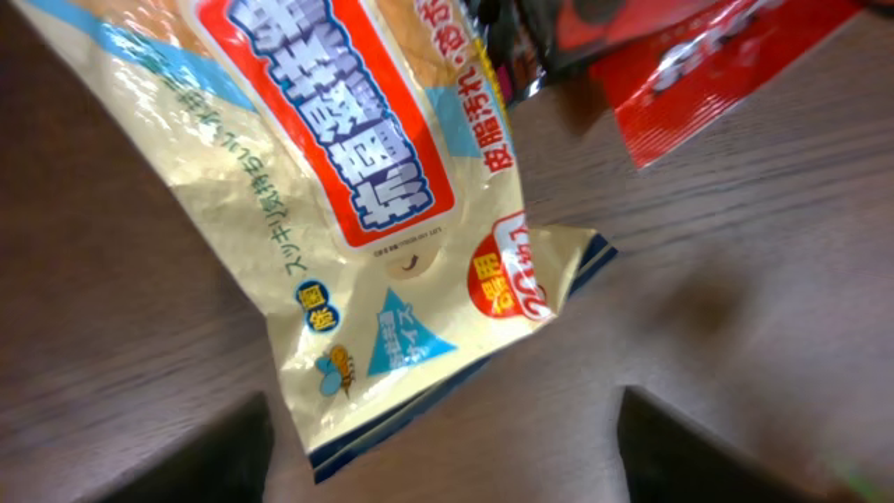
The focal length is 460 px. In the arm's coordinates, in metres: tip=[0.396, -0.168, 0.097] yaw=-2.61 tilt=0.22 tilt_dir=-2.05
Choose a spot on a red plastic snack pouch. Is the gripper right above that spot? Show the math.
Red plastic snack pouch: pixel (678, 77)
Where the gripper would land: (413, 302)
Offset right in the image ≈ 0.104 m
Offset up in the image ≈ 0.071 m
Image right, in the arm's axes = (cos(yaw), sin(yaw)) = (cos(-2.61), sin(-2.61)) = (-0.862, -0.507)
Image up, in the arm's axes = (-sin(yaw), cos(yaw)) = (0.507, -0.862)
Move = offset right × image right + offset up × image up = 0.104 × (-0.862, -0.507) + 0.071 × (0.507, -0.862) = (-0.054, -0.114) m
Target = tip + move = (0.396, -0.168) + (-0.054, -0.114) = (0.342, -0.282) m
Length of the move = √((-0.054)² + (-0.114)²) = 0.126 m
Lined up (within 0.02 m)? 0.126 ≥ 0.02, so no
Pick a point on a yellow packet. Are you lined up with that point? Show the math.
Yellow packet: pixel (330, 155)
Where the gripper would land: (413, 302)
Offset right in the image ≈ -0.024 m
Offset up in the image ≈ 0.044 m
Image right, in the arm's axes = (cos(yaw), sin(yaw)) = (cos(-2.61), sin(-2.61)) = (-0.862, -0.507)
Image up, in the arm's axes = (-sin(yaw), cos(yaw)) = (0.507, -0.862)
Move = offset right × image right + offset up × image up = -0.024 × (-0.862, -0.507) + 0.044 × (0.507, -0.862) = (0.043, -0.026) m
Target = tip + move = (0.396, -0.168) + (0.043, -0.026) = (0.439, -0.194) m
Length of the move = √(0.043² + (-0.026)²) = 0.050 m
Lined up (within 0.02 m)? 0.050 ≥ 0.02, so no
